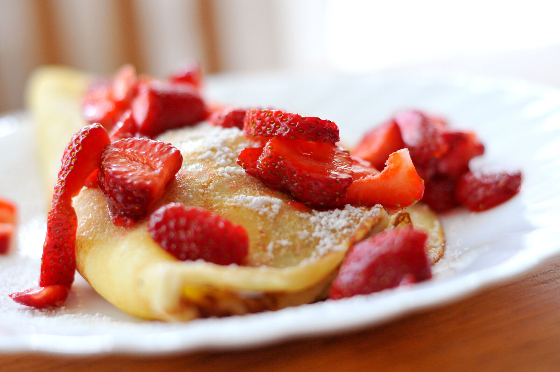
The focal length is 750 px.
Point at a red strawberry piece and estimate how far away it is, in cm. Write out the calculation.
Location: (382, 263)
Opposite edges: (331, 286), (425, 243)
Apparent span = sqrt((425 - 331)^2 + (286 - 243)^2) = 103 px
Physical span ≈ 2.7 cm
Depth = focal length * physical span / apparent span = 750 * 2.7 / 103 = 19.7 cm
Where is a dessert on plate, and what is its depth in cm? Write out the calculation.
Location: (215, 201)
Opposite edges: (44, 167), (441, 245)
Apparent span = sqrt((441 - 44)^2 + (245 - 167)^2) = 405 px
Physical span ≈ 11.9 cm
Depth = focal length * physical span / apparent span = 750 * 11.9 / 405 = 22.0 cm
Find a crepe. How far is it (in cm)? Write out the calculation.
Location: (215, 188)
Opposite edges: (44, 171), (436, 258)
Apparent span = sqrt((436 - 44)^2 + (258 - 171)^2) = 402 px
Physical span ≈ 11.6 cm
Depth = focal length * physical span / apparent span = 750 * 11.6 / 402 = 21.6 cm
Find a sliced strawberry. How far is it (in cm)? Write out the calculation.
Location: (198, 234)
Opposite edges: (149, 219), (247, 250)
Apparent span = sqrt((247 - 149)^2 + (250 - 219)^2) = 103 px
Physical span ≈ 2.8 cm
Depth = focal length * physical span / apparent span = 750 * 2.8 / 103 = 20.4 cm
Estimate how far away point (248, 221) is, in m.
0.21
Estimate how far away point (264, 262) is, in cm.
20.4
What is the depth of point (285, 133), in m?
0.22
